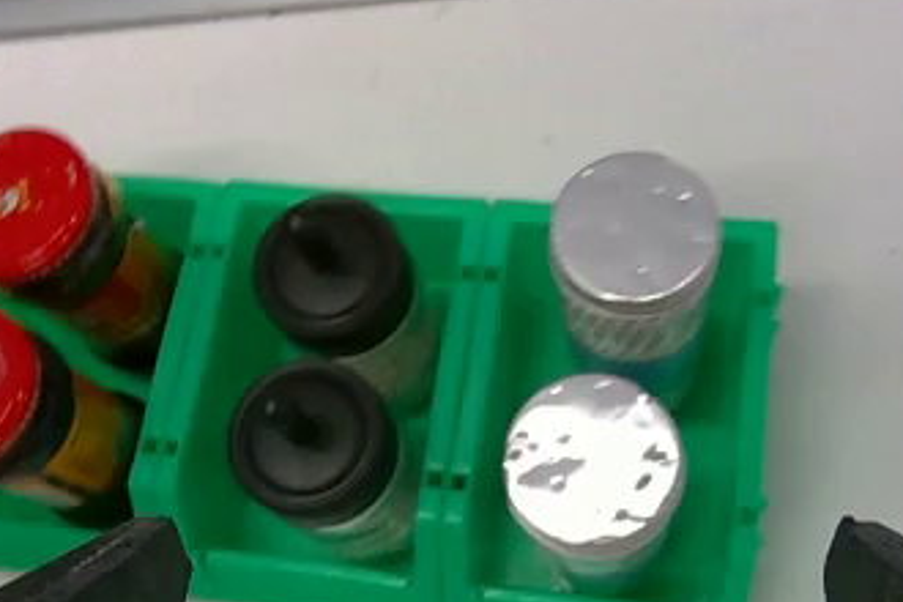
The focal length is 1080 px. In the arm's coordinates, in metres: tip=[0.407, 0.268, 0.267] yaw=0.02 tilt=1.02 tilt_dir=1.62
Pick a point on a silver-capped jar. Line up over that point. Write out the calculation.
Silver-capped jar: pixel (595, 466)
Spot straight below the gripper: (547, 562)
Gap right in the image ≈ 0.016 m
Gap up in the image ≈ 0.025 m
Image right, in the arm's axes = (cos(yaw), sin(yaw)) = (cos(0.02), sin(0.02)) = (1.000, 0.020)
Image up, in the arm's axes = (-sin(yaw), cos(yaw)) = (-0.020, 1.000)
Move = gap right · image right + gap up · image up = 0.016 · (1.000, 0.020) + 0.025 · (-0.020, 1.000) = (0.015, 0.025) m
Goal = tip + move = (0.407, 0.268) + (0.015, 0.025) = (0.422, 0.293) m
Distance to move = √(0.015² + 0.025²) = 0.029 m
Lined up before moving (within 0.02 m)? 0.029 ≥ 0.02, so no
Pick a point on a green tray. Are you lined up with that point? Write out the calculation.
Green tray: pixel (690, 589)
Spot straight below the gripper: (547, 562)
Gap right in the image ≈ 0.050 m
Gap up in the image ≈ -0.010 m
Image right, in the arm's axes = (cos(yaw), sin(yaw)) = (cos(0.02), sin(0.02)) = (1.000, 0.020)
Image up, in the arm's axes = (-sin(yaw), cos(yaw)) = (-0.020, 1.000)
Move = gap right · image right + gap up · image up = 0.050 · (1.000, 0.020) + (-0.010) · (-0.020, 1.000) = (0.050, -0.009) m
Goal = tip + move = (0.407, 0.268) + (0.050, -0.009) = (0.457, 0.259) m
Distance to move = √(0.050² + (-0.009)²) = 0.051 m
Lined up (within 0.02 m)? 0.051 ≥ 0.02, so no
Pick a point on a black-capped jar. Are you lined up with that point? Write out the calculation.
Black-capped jar: pixel (332, 272)
Spot straight below the gripper: (547, 562)
Gap right in the image ≈ -0.058 m
Gap up in the image ≈ 0.083 m
Image right, in the arm's axes = (cos(yaw), sin(yaw)) = (cos(0.02), sin(0.02)) = (1.000, 0.020)
Image up, in the arm's axes = (-sin(yaw), cos(yaw)) = (-0.020, 1.000)
Move = gap right · image right + gap up · image up = -0.058 · (1.000, 0.020) + 0.083 · (-0.020, 1.000) = (-0.060, 0.082) m
Goal = tip + move = (0.407, 0.268) + (-0.060, 0.082) = (0.347, 0.350) m
Distance to move = √((-0.060)² + 0.082²) = 0.102 m
Lined up (within 0.02 m)? 0.102 ≥ 0.02, so no
